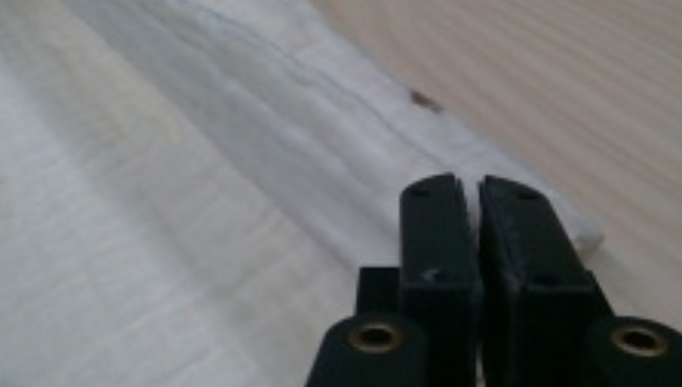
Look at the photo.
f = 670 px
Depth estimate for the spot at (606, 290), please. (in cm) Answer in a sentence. Measured from the camera, the spot at (606, 290) is 17.7 cm away.
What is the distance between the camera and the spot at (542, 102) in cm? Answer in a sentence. From the viewpoint of this photo, the spot at (542, 102) is 22.1 cm away.
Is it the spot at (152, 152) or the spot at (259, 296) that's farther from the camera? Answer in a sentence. When the spot at (152, 152) and the spot at (259, 296) are compared by camera distance, the farther is the spot at (152, 152).
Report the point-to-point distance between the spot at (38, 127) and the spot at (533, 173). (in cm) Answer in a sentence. The distance from the spot at (38, 127) to the spot at (533, 173) is 16.5 cm.
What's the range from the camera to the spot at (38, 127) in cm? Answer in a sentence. The distance from the camera to the spot at (38, 127) comes out to 23.5 cm.
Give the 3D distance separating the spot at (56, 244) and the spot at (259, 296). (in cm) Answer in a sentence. The segment joining the spot at (56, 244) and the spot at (259, 296) has a length of 6.5 cm.
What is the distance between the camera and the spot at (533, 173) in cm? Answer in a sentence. In this image, the depth of the spot at (533, 173) is roughly 20.3 cm.
